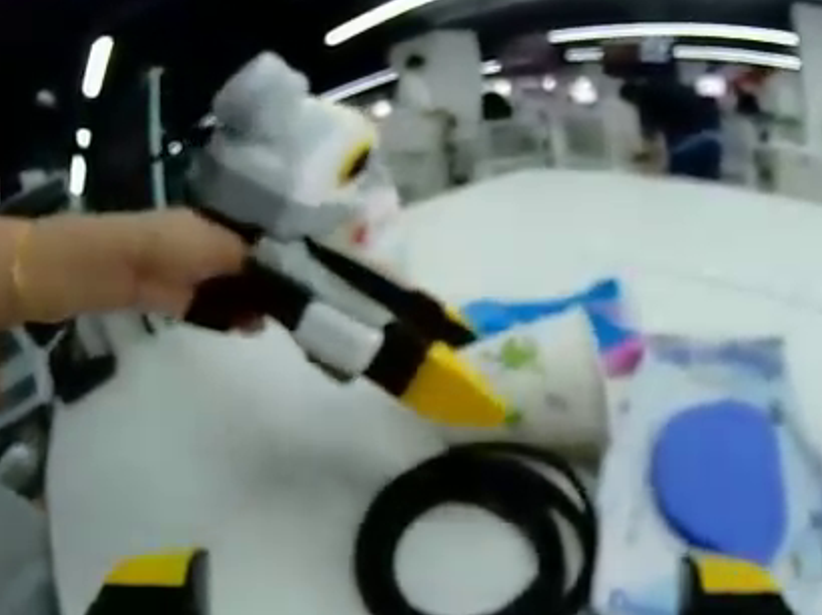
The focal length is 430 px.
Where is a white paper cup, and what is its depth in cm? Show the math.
Pixel: (544, 367)
Edges: (523, 441), (532, 323)
Apparent size = √((532 - 523)² + (441 - 323)²) = 118 px
Real size ≈ 5.8 cm
Distance from the camera = focal length × real size / apparent size = 430 × 5.8 / 118 = 21.1 cm
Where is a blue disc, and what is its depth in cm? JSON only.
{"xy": [718, 483], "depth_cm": 16.2}
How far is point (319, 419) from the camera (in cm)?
28.5
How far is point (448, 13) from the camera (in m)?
3.306
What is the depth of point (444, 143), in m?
3.124
